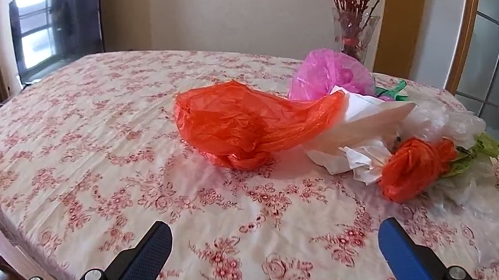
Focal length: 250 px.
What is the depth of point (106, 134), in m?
0.282
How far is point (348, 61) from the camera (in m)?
0.340
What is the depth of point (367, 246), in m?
0.185
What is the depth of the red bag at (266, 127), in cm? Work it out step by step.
True span ≈ 13.3 cm
Opposite edges: (174, 118), (320, 133)
Apparent span = √((320 − 174)² + (133 − 118)²) = 147 px
Distance from the camera = focal length × true span ÷ apparent span = 250 × 13.3 ÷ 147 = 22.6 cm
